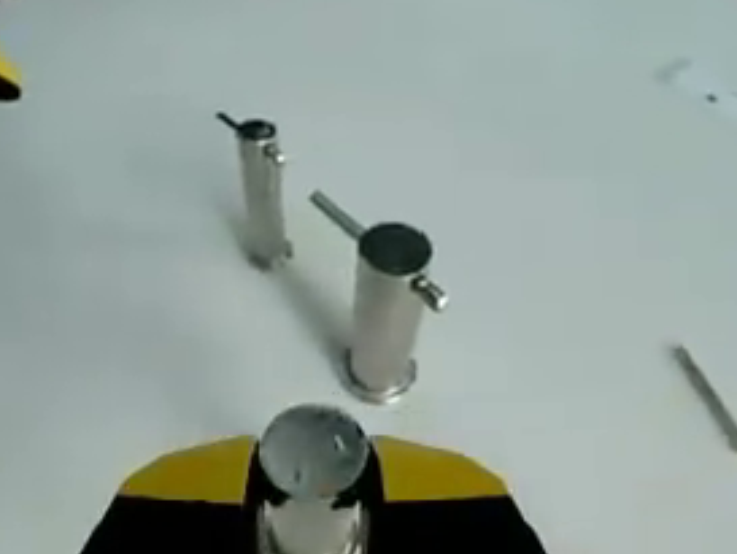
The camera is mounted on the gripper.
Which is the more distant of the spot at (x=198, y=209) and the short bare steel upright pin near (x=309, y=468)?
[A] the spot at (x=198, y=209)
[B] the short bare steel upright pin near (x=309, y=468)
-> A
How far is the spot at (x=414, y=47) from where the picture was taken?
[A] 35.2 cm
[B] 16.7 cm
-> A
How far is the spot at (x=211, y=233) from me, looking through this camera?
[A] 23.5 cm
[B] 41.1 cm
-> A
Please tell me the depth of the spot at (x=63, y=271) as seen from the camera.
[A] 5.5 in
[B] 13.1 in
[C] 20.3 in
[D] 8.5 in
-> D
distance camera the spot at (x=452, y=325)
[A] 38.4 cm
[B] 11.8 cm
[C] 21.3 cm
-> C
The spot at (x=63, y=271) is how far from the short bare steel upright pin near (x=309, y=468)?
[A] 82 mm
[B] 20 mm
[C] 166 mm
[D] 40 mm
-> C
